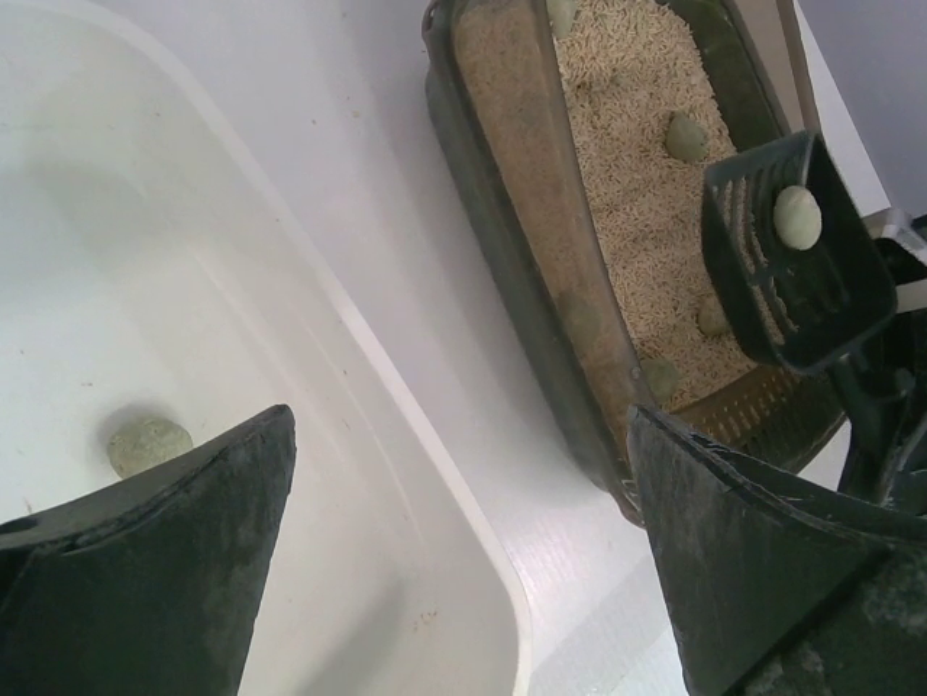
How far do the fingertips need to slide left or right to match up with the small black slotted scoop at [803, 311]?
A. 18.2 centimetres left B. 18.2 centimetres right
B
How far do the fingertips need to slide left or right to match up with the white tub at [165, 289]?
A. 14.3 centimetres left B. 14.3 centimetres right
A
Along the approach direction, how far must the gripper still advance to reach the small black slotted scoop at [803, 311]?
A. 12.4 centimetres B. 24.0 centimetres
A
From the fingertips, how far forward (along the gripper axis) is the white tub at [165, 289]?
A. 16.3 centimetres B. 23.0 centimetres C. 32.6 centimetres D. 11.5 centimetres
D
